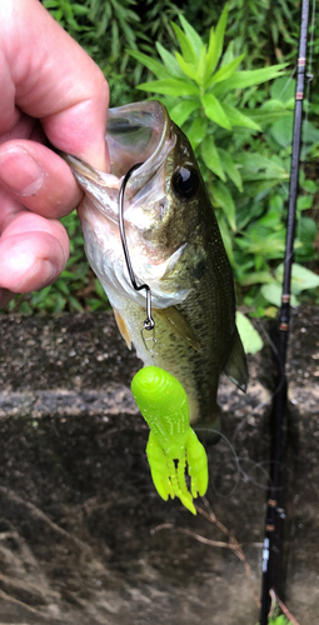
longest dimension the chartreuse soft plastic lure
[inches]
Around 2.1 inches.
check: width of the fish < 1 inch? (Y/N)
N.
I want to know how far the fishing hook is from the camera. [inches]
Around 7.0 inches.
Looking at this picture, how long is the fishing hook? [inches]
Around 2.2 inches.
